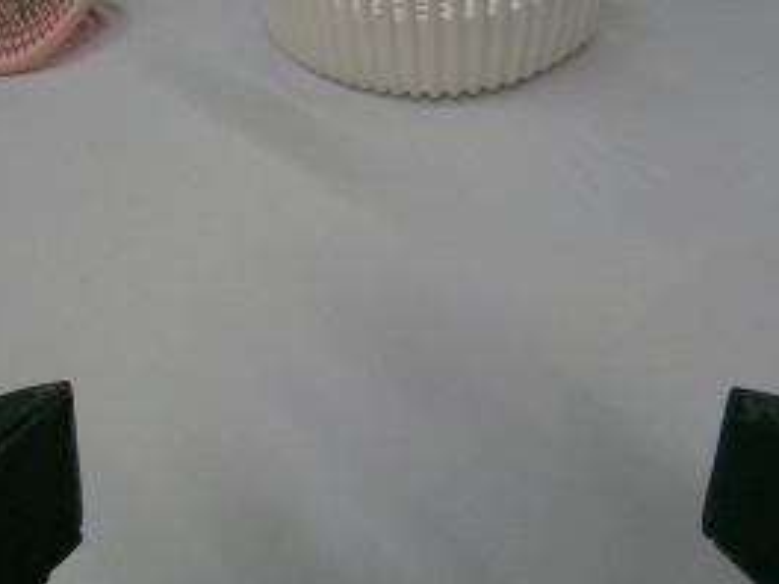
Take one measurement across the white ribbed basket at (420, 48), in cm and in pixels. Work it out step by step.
True size ≈ 11.3 cm
Opposite edges: (284, 47), (576, 47)
Apparent size = 576 - 284 = 292 px
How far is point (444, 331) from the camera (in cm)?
17.7
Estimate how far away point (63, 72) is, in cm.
29.5
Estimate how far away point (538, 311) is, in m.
0.18
